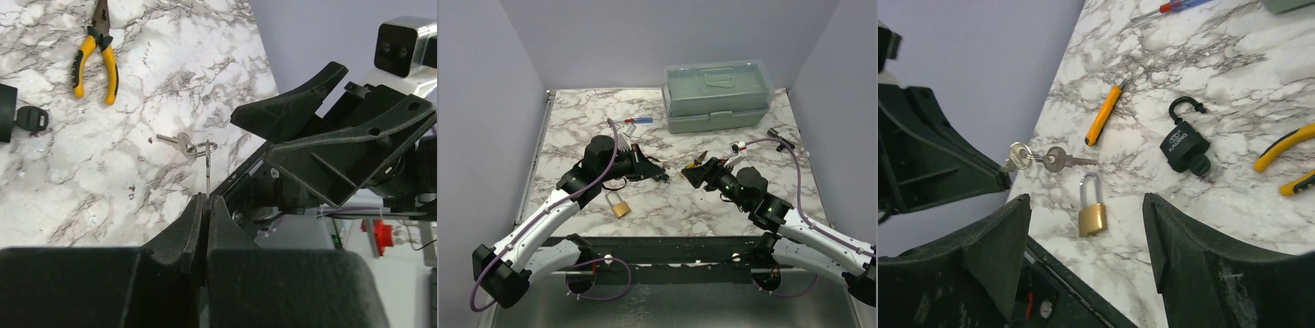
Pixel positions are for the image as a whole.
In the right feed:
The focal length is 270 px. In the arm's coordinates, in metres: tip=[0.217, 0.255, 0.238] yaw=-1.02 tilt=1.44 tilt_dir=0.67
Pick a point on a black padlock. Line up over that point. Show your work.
Black padlock: pixel (1185, 147)
Where the gripper would land: (1235, 256)
Gap right in the image ≈ -0.016 m
Gap up in the image ≈ 0.133 m
Image right, in the arm's axes = (cos(yaw), sin(yaw)) = (cos(-1.02), sin(-1.02)) = (0.523, -0.852)
Image up, in the arm's axes = (-sin(yaw), cos(yaw)) = (0.852, 0.523)
Move = gap right × image right + gap up × image up = -0.016 × (0.523, -0.852) + 0.133 × (0.852, 0.523) = (0.105, 0.083) m
Target = tip + move = (0.217, 0.255) + (0.105, 0.083) = (0.322, 0.338) m
Distance to move = √(0.105² + 0.083²) = 0.134 m
Lined up to begin with (within 0.02 m)? 0.134 ≥ 0.02, so no
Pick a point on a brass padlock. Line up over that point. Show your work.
Brass padlock: pixel (1092, 218)
Where the gripper would land: (1235, 256)
Gap right in the image ≈ -0.203 m
Gap up in the image ≈ 0.090 m
Image right, in the arm's axes = (cos(yaw), sin(yaw)) = (cos(-1.02), sin(-1.02)) = (0.523, -0.852)
Image up, in the arm's axes = (-sin(yaw), cos(yaw)) = (0.852, 0.523)
Move = gap right × image right + gap up × image up = -0.203 × (0.523, -0.852) + 0.090 × (0.852, 0.523) = (-0.029, 0.220) m
Target = tip + move = (0.217, 0.255) + (-0.029, 0.220) = (0.188, 0.475) m
Distance to move = √((-0.029)² + 0.220²) = 0.222 m
Lined up to begin with (within 0.02 m)? 0.222 ≥ 0.02, so no
